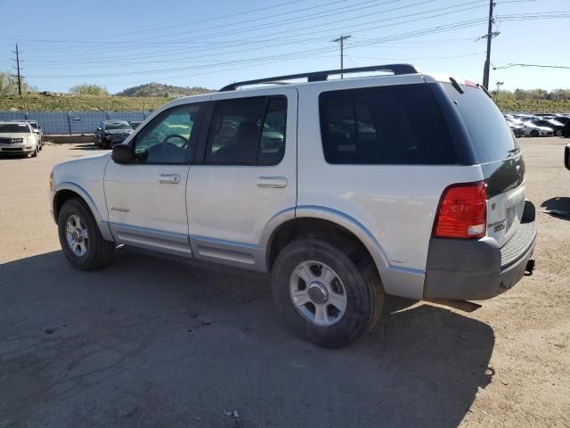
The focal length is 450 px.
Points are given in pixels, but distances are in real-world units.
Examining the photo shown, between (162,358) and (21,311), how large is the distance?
1745 mm

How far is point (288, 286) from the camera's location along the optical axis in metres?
3.63

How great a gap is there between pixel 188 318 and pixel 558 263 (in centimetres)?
418

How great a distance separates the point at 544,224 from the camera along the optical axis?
6996 mm

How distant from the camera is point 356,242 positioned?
3348mm

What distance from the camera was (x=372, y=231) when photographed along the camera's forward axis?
10.3 feet

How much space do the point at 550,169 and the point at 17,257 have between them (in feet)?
47.1

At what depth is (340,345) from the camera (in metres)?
3.40

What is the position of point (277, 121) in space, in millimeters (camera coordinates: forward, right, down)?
(3666, -61, -744)

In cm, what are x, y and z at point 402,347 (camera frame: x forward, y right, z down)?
(348, 90, 102)

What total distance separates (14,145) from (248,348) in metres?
20.5

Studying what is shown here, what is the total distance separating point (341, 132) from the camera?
3.35m

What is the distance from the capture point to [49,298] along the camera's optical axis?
4.51m

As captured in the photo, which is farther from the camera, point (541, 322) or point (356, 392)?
point (541, 322)

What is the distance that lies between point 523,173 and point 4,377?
4178 mm

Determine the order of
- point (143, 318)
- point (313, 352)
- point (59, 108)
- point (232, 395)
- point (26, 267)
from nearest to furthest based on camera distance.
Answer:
point (232, 395)
point (313, 352)
point (143, 318)
point (26, 267)
point (59, 108)

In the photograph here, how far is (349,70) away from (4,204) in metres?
8.42

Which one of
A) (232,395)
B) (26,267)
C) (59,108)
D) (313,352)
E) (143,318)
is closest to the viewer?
(232,395)

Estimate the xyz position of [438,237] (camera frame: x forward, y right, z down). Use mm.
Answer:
(2906, 982, 151)

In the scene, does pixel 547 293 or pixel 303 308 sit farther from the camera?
pixel 547 293

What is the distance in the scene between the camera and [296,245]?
3.50 metres

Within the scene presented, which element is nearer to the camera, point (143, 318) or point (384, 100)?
point (384, 100)

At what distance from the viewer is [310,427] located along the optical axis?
8.49 feet
